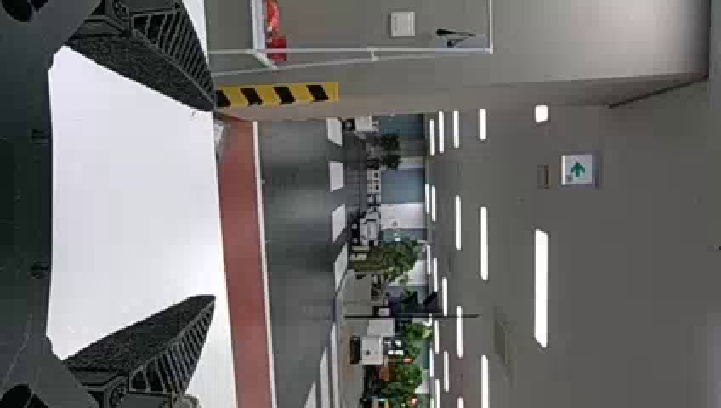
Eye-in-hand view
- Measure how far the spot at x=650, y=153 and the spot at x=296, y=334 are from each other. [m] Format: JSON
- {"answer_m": 3.55}
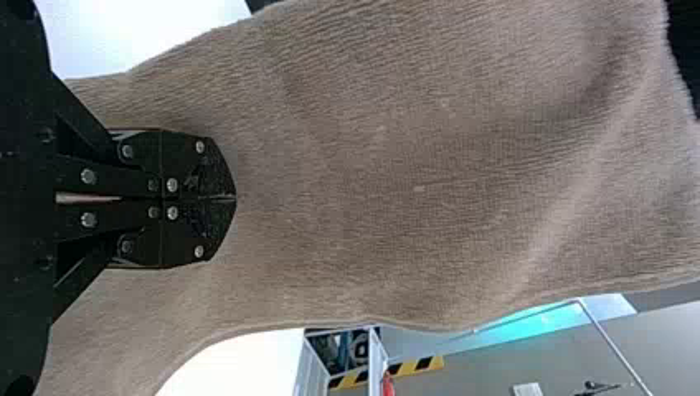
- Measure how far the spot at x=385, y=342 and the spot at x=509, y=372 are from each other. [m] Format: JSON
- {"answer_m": 0.75}
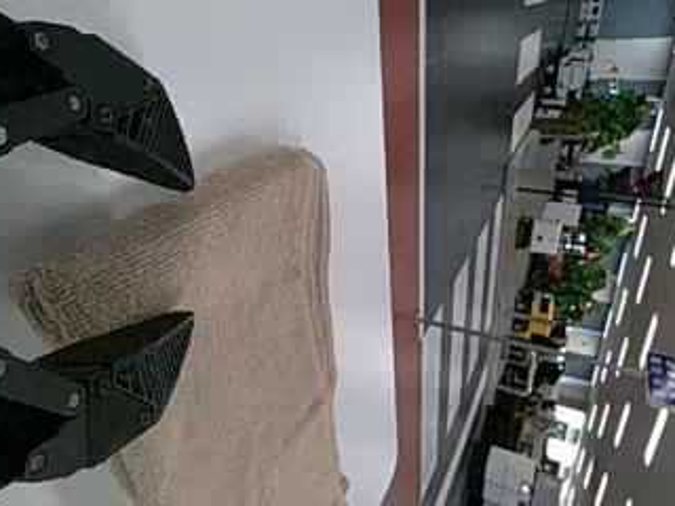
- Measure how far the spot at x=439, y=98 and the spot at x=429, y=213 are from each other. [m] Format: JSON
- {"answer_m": 0.84}
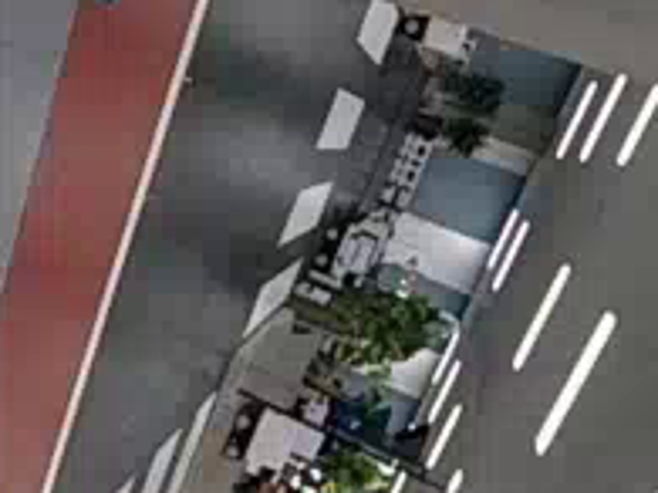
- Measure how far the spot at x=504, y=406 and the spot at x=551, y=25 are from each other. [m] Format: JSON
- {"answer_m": 6.78}
